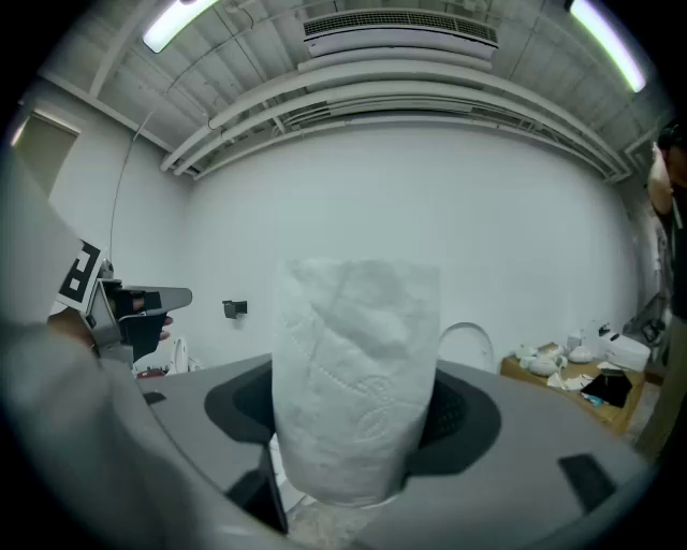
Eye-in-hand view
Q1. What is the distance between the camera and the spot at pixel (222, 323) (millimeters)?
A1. 1196

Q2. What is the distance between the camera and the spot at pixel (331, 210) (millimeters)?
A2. 1075

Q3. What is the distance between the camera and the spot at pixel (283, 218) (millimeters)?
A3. 1149

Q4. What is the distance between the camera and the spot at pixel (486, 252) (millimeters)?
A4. 830

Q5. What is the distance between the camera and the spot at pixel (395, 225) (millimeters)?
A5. 973

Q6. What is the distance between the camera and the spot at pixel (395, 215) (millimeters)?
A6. 979

